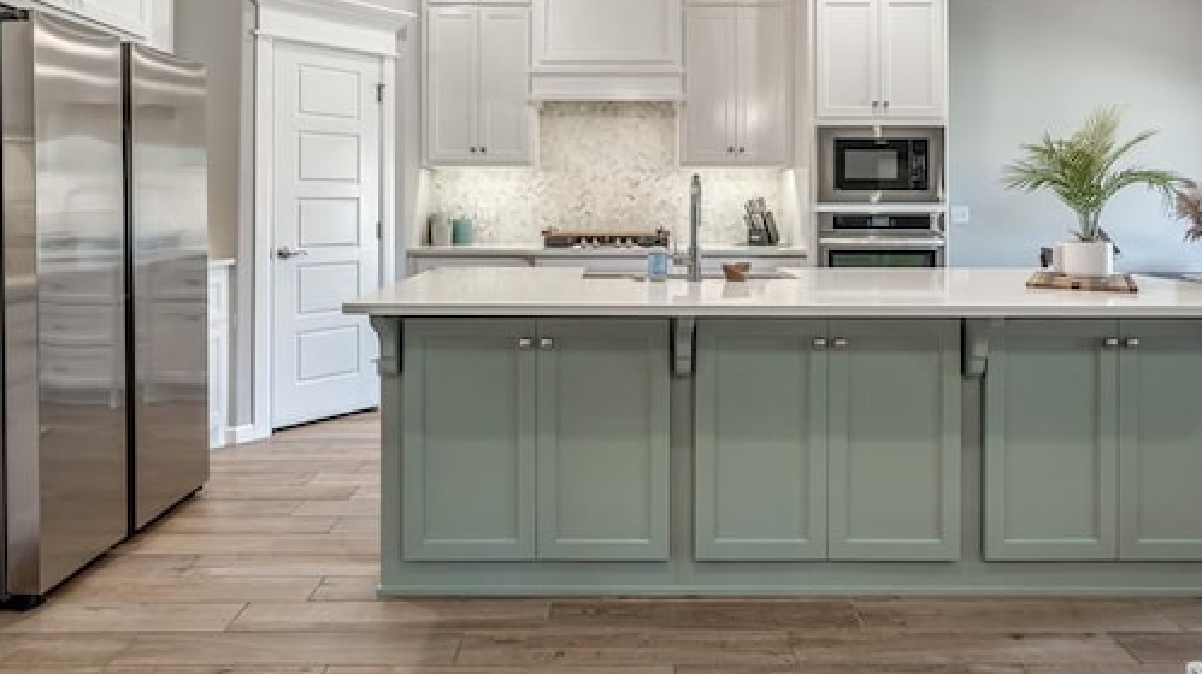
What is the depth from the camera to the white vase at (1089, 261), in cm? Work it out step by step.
Edges: (1057, 258), (1114, 259)
Real size across the line of sight ≈ 18.4 cm
Size in the image = √((1114 − 1057)² + (259 − 258)²) = 57 px
Focal length ≈ 810 px
Distance from the camera = focal length × real size ÷ size in the image = 810 × 18.4 ÷ 57 = 261.5 cm
